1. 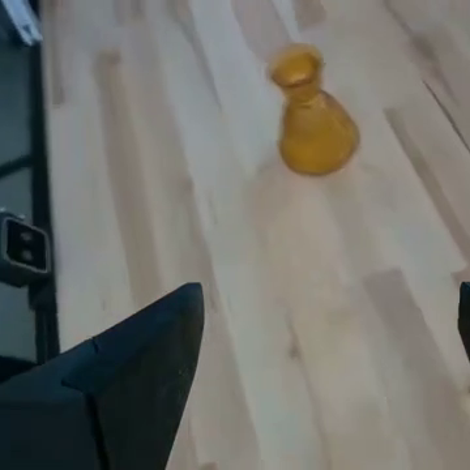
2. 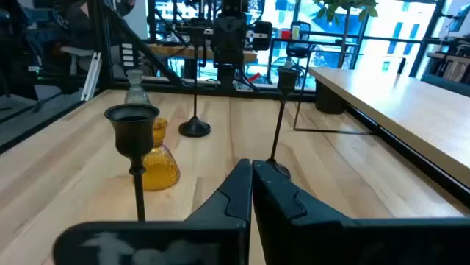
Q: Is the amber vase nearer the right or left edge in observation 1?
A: right
